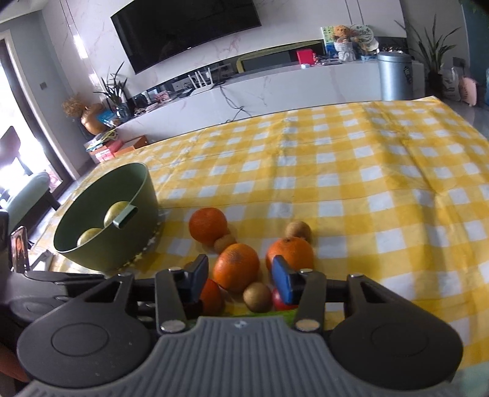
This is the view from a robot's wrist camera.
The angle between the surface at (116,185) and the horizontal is 75 degrees.
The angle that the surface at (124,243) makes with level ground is 72 degrees.
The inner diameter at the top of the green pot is 19 cm.
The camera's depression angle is 37 degrees.
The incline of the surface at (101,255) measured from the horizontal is 76 degrees.
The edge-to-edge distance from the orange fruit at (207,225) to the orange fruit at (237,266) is 5 cm.
